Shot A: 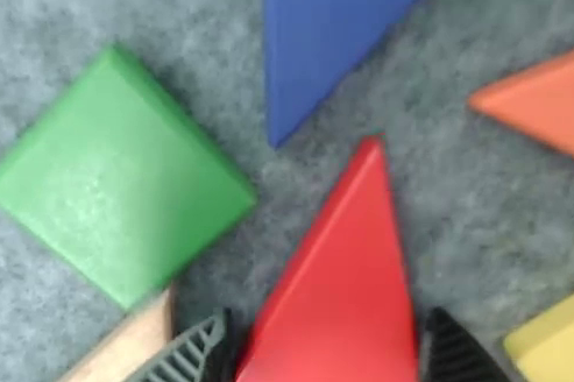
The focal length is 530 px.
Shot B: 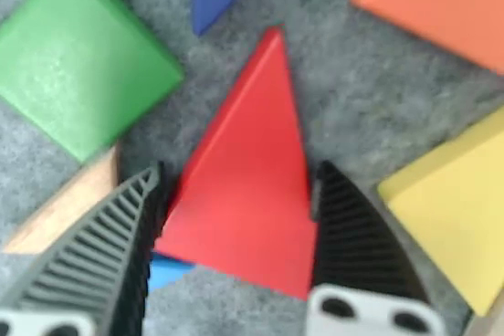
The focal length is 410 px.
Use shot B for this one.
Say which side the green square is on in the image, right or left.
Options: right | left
left
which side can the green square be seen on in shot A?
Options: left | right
left
